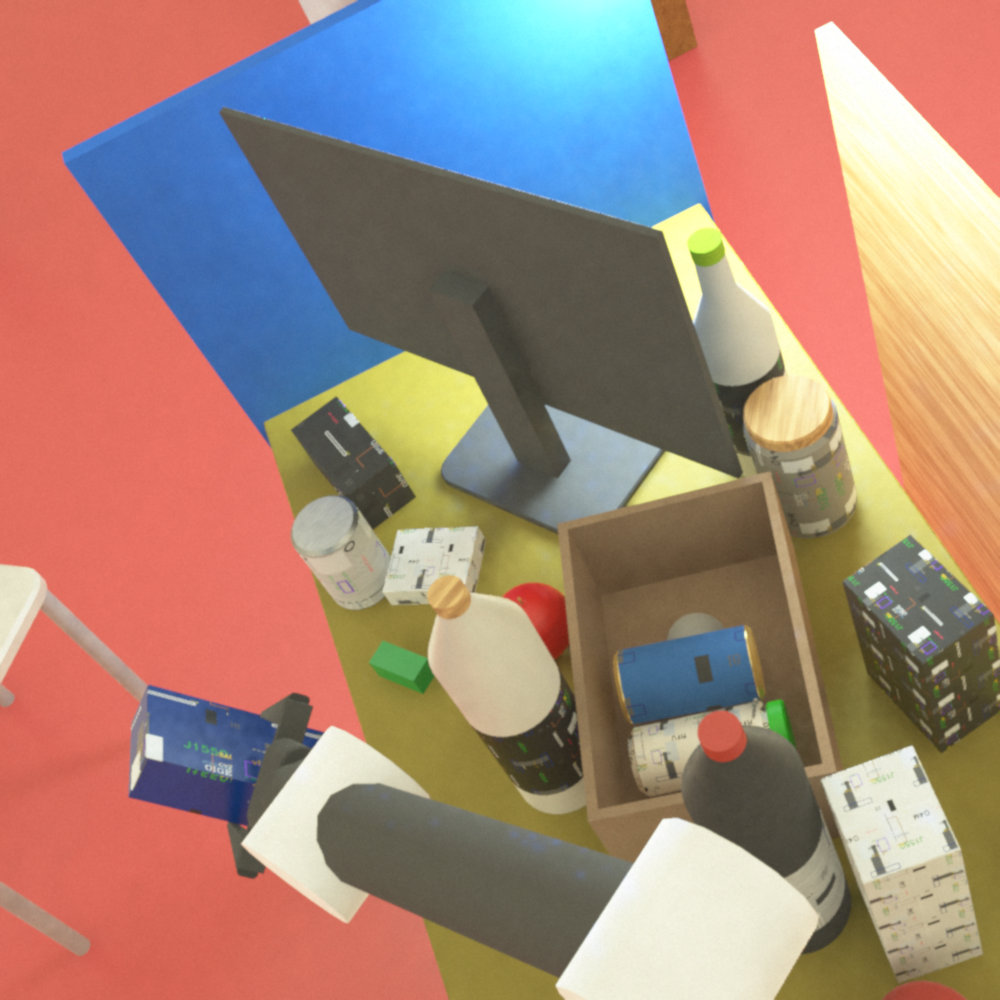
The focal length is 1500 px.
the can at [342, 551] camera range: 1.48 m
the box at [432, 561] ↔ the spot at pixel [923, 908] distance: 0.63 m
the spot at pixel [923, 908] camera range: 1.07 m
distance from camera to the monitor at [509, 315]: 1.39 m
the spot at pixel [531, 350] depth value: 1.42 m
nearer the camera, the spot at pixel [87, 0] or the block at [402, 667]: the block at [402, 667]
straight-line distance the monitor at [509, 315] to the can at [342, 551]: 0.29 m
